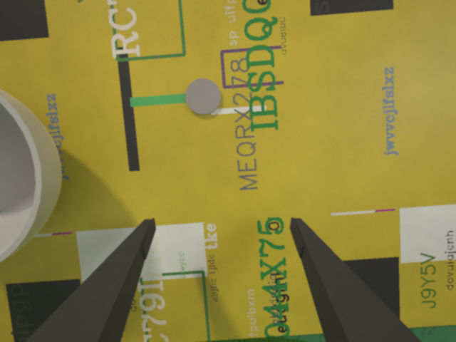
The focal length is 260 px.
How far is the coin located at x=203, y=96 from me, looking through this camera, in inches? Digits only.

6.4

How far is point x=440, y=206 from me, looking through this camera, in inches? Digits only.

6.7

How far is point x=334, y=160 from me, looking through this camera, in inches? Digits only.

6.6

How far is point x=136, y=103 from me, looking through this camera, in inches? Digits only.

6.5

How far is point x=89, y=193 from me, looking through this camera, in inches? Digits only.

6.7

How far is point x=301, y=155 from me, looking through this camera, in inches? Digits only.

6.6

